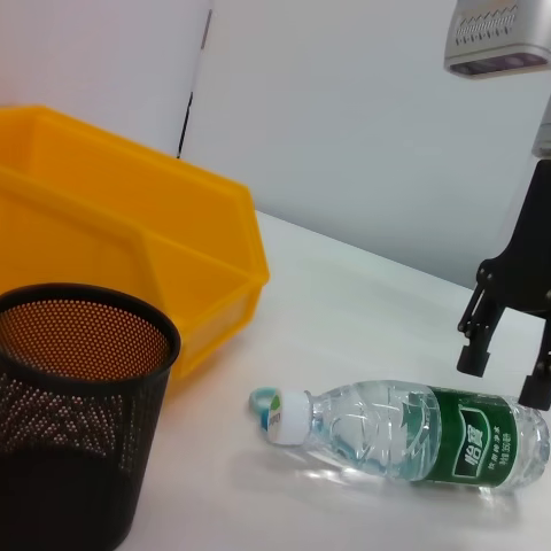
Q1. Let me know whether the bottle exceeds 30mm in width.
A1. Yes

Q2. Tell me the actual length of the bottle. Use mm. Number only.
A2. 178

